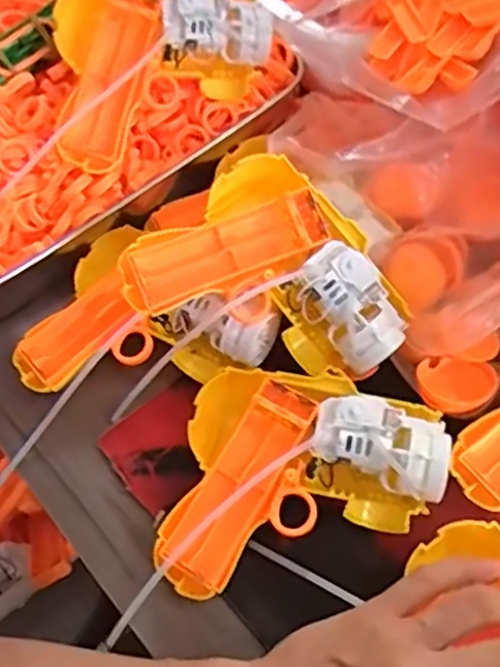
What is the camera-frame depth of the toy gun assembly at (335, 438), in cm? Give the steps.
Opposite edges: (98, 646), (445, 492)
Actual size across the view: about 19.9 cm
Apparent size = sqrt((445 - 98)^2 + (646 - 492)^2) = 380 px
Focal length: about 660 px
Depth = focal length * actual size / apparent size = 660 * 19.9 / 380 = 34.6 cm
